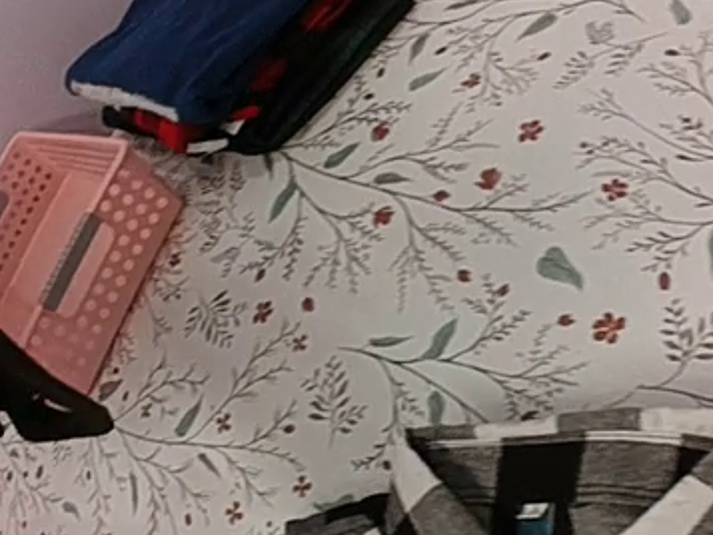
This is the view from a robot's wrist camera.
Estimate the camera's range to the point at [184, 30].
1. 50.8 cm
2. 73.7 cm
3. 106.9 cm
1. 50.8 cm
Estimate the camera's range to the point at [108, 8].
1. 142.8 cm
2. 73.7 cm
2. 73.7 cm
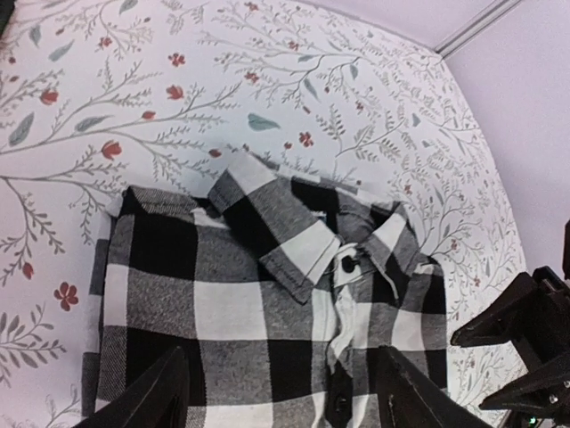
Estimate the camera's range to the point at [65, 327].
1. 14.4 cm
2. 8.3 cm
1. 14.4 cm
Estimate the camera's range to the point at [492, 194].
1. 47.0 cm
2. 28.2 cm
1. 47.0 cm
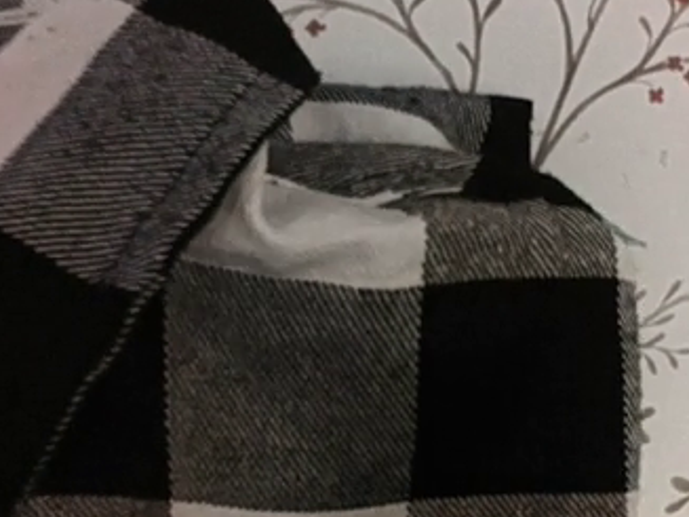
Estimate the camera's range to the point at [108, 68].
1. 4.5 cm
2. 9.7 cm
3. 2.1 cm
2. 9.7 cm
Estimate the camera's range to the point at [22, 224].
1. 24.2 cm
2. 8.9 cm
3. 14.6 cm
2. 8.9 cm
